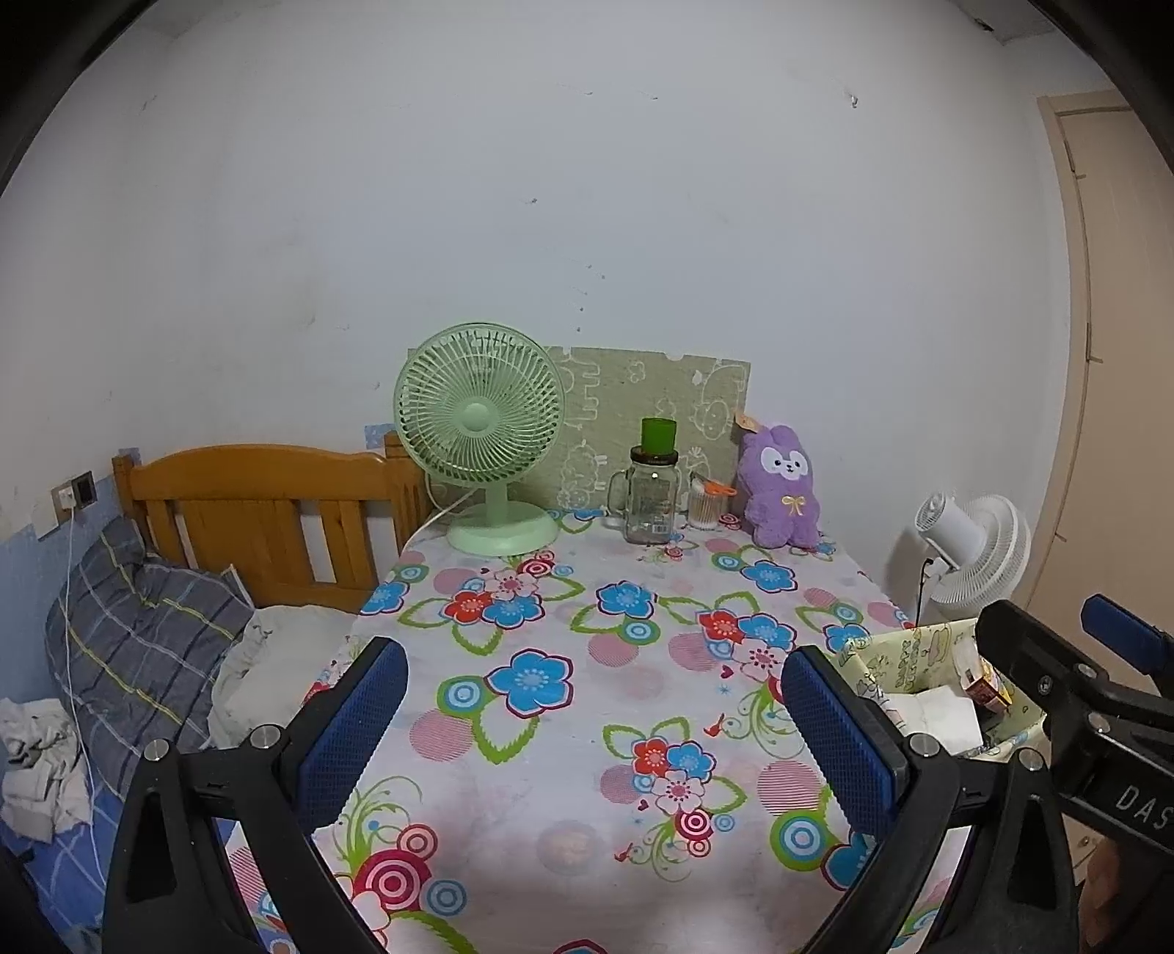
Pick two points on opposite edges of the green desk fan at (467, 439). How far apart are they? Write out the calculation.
Physical size ≈ 20.0 cm
Endpoints: (400, 439), (555, 439)
Size in pixels = 555 − 400 = 155 px
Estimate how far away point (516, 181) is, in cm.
58.9
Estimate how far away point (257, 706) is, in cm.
40.8
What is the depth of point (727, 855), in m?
0.236
